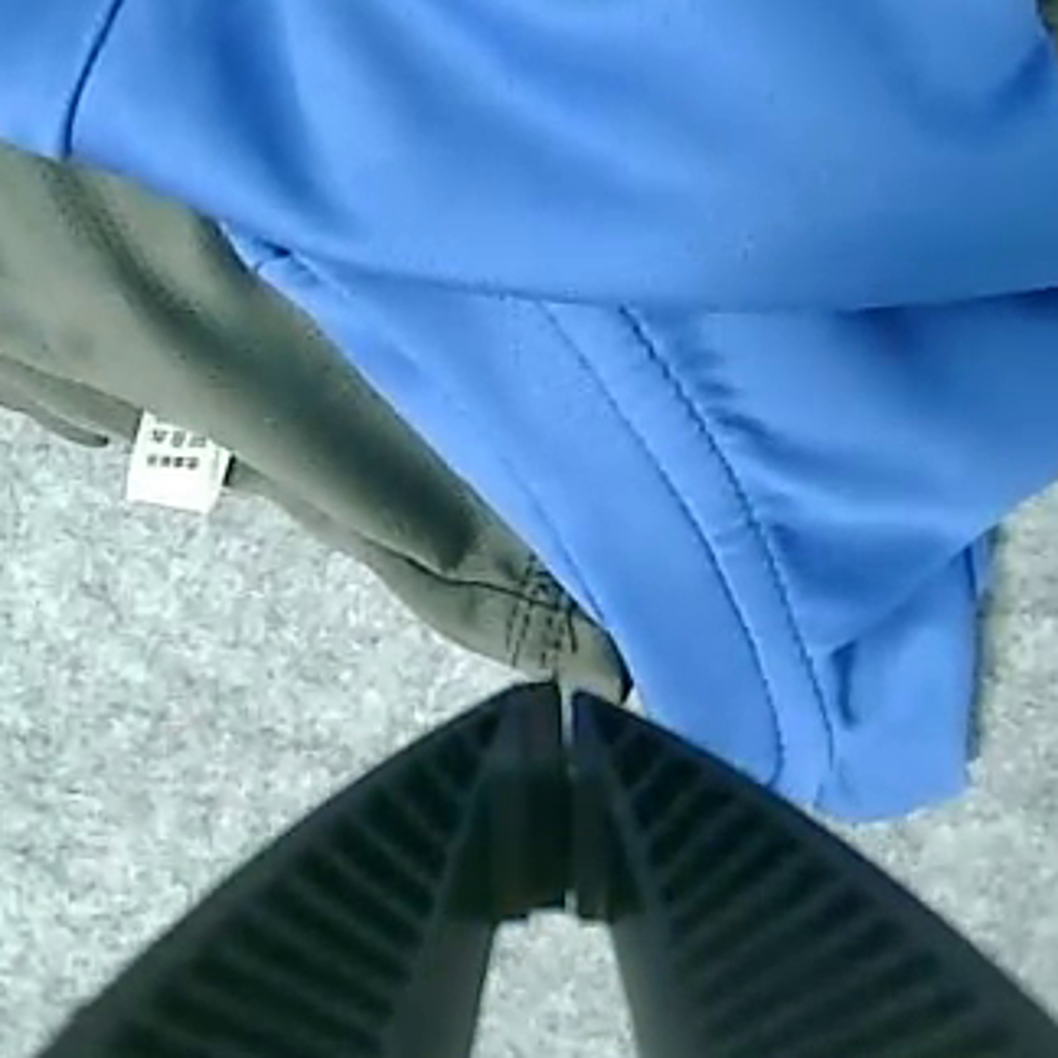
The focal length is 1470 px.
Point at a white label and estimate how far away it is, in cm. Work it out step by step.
Location: (184, 468)
Opposite edges: (132, 455), (222, 485)
Size in pixels = √((222 - 132)² + (485 - 455)²) = 95 px
Physical size ≈ 1.5 cm
Depth = focal length × physical size / size in pixels = 1470 × 1.5 / 95 = 23.2 cm
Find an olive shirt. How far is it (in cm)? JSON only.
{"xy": [8, 311], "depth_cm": 21.7}
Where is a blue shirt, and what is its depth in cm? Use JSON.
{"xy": [595, 50], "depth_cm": 15.1}
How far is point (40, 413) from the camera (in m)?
0.234
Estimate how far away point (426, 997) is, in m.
0.096
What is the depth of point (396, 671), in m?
0.250
